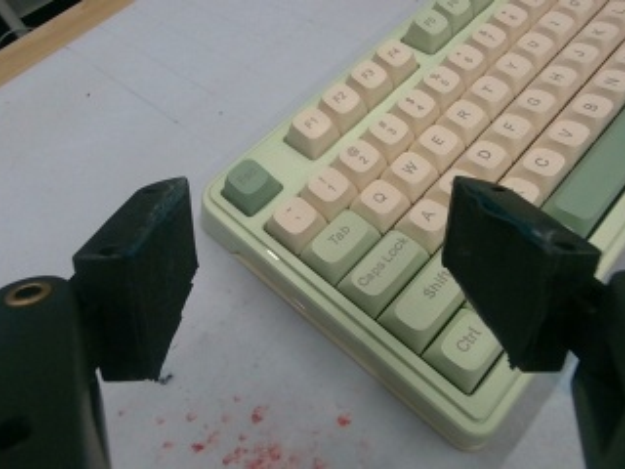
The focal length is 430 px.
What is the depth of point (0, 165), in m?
0.263
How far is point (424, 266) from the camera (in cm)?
15.1
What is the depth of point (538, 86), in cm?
18.7
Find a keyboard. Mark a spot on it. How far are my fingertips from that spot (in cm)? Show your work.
Where the fingertips would meet: at (318, 216), depth ≈ 10.8 cm
Keyboard: at (541, 96), depth ≈ 17.9 cm
Forward = object depth − fingertip depth = 17.9 − 10.8 = 7.1 cm
Right of the fingertips ≈ 9.9 cm
Down from the fingertips ≈ -5.4 cm
Straight-line distance = √(forward² + right² + down²) = √(7.1² + 9.9² + (-5.4)²) = 13.3 cm
